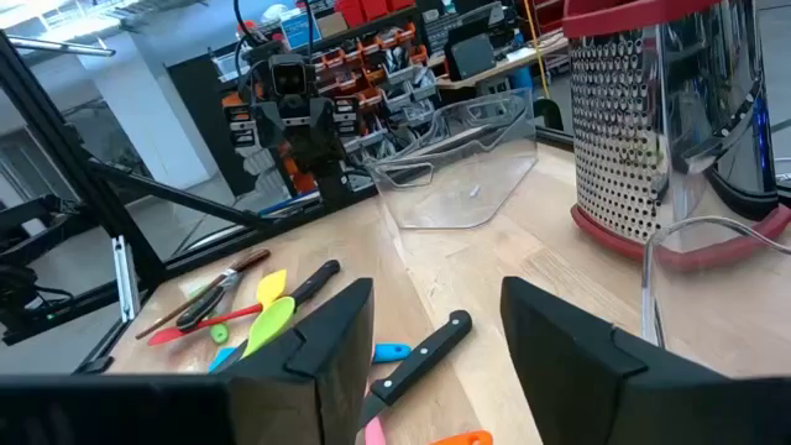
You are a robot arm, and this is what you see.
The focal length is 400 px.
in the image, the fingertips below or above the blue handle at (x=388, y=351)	above
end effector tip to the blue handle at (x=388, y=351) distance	0.251 metres
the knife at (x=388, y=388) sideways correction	left 0.018 metres
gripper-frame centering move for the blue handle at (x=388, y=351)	left 0.020 metres, down 0.167 metres
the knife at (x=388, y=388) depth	0.293 metres
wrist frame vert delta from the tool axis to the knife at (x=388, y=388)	down 0.160 metres
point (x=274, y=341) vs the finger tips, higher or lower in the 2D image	lower
